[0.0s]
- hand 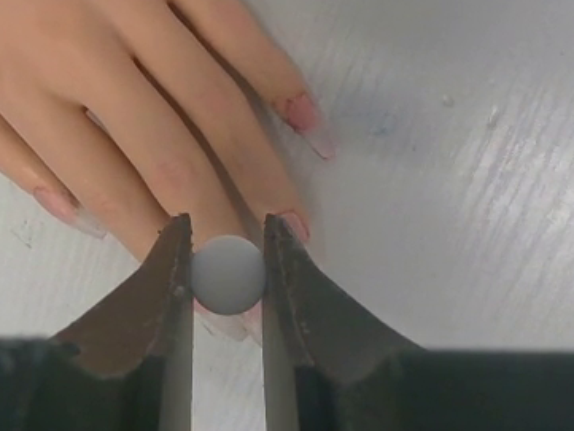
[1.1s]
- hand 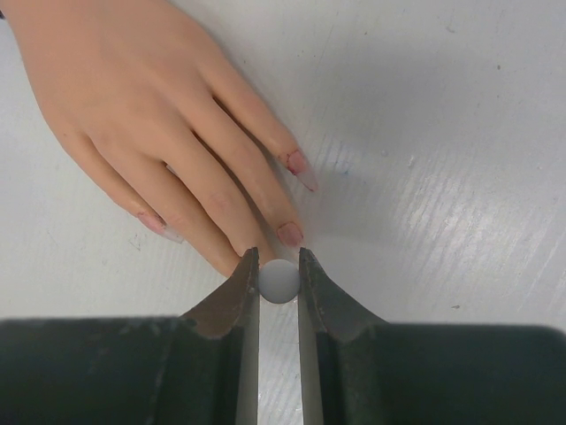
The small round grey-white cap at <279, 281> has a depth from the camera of 0.12 m.
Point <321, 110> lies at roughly 0.16 m from the camera.
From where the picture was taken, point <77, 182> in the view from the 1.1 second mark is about 0.19 m away.
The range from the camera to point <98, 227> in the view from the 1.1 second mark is 0.19 m.
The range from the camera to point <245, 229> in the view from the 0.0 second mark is 0.18 m.
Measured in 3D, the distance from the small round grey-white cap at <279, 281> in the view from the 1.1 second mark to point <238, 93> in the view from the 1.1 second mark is 0.08 m.
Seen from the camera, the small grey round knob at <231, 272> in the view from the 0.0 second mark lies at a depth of 0.13 m.
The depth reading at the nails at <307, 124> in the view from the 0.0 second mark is 0.17 m.
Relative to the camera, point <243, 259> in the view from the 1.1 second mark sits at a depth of 0.13 m.
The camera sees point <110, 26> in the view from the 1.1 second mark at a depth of 0.13 m.
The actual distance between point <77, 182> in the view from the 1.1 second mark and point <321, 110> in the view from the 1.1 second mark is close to 0.14 m.
